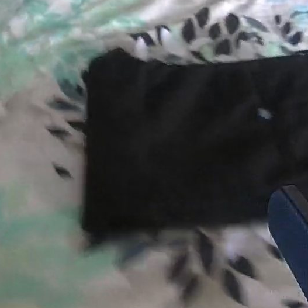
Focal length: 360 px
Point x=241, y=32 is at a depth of 21.1 inches.
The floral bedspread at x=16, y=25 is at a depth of 20.3 inches.
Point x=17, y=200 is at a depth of 14.0 inches.
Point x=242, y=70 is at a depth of 16.7 inches.
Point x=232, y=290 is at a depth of 12.5 inches.
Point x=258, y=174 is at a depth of 13.6 inches.
